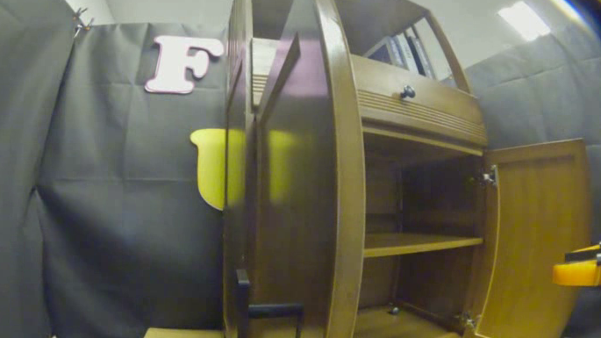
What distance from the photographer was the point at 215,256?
0.84 m

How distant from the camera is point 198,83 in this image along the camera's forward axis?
981 mm

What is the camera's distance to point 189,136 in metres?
0.91

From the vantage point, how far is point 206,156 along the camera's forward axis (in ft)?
2.96

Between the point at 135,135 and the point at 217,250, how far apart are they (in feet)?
1.76

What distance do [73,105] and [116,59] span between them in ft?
0.93

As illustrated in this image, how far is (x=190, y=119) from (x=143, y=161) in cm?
24.0

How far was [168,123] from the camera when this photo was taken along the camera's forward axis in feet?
2.95

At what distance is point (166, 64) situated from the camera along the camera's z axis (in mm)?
968

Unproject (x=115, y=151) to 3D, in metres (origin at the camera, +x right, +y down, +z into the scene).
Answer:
(-0.614, -0.090, 0.801)

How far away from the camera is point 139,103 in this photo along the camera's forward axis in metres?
0.88

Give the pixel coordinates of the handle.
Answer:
(242, 311)

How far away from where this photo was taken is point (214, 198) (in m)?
0.87

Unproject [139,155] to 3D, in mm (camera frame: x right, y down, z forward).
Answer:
(-530, -66, 832)
